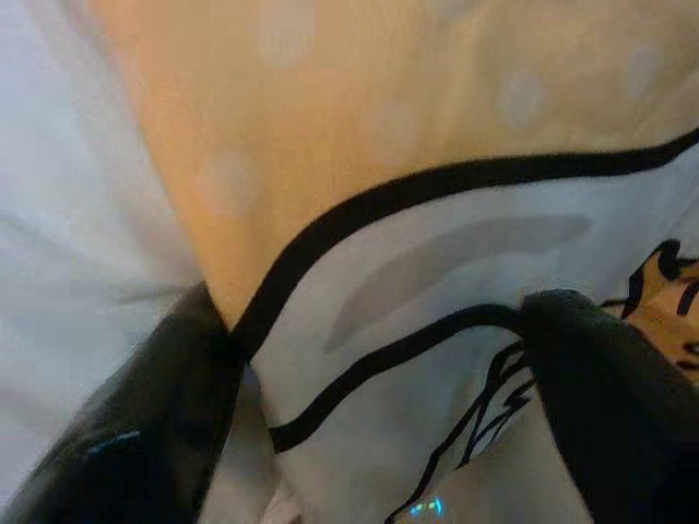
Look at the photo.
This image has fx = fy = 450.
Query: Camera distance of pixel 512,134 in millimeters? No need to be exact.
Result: Its depth is about 86 millimeters.
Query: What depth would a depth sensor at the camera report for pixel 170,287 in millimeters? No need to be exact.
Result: 91 millimeters from the camera.
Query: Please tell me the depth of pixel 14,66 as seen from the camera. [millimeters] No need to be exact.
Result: The depth is 72 millimeters.
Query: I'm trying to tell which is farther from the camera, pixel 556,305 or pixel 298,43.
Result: Farther: pixel 556,305
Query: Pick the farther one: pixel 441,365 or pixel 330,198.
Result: Looks like pixel 441,365.
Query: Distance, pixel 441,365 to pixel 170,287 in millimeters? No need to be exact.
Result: ~65 millimeters
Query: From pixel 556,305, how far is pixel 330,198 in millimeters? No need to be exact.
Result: 52 millimeters
